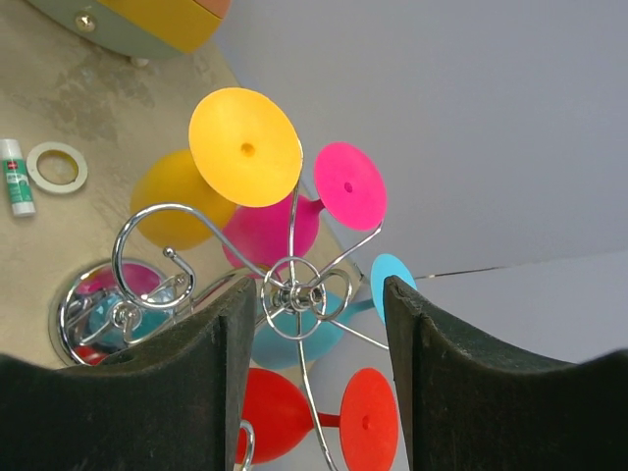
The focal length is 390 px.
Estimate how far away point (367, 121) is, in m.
0.648
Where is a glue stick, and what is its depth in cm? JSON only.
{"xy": [14, 166], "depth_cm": 40.7}
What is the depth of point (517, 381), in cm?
4.7
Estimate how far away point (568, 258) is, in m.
0.635
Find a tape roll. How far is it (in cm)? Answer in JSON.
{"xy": [44, 147], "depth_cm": 43.8}
